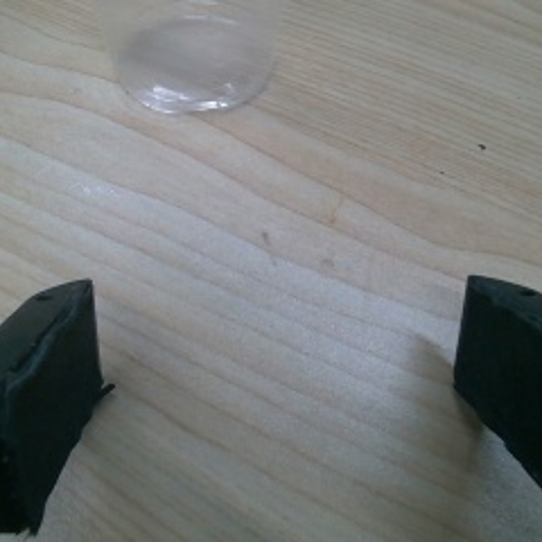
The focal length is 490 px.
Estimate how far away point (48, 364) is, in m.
0.067
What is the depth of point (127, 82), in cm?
14.8
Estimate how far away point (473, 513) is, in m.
0.091
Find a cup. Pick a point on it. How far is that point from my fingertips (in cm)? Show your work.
Where the fingertips would meet: at (275, 299), depth ≈ 11.2 cm
Cup: at (188, 46), depth ≈ 15.7 cm
Forward = object depth - fingertip depth = 15.7 - 11.2 = 4.5 cm
Right of the fingertips ≈ -2.4 cm
Down from the fingertips ≈ -7.9 cm
Total distance = √(forward² + right² + down²) = √(4.5² + (-2.4)² + (-7.9)²) = 9.4 cm
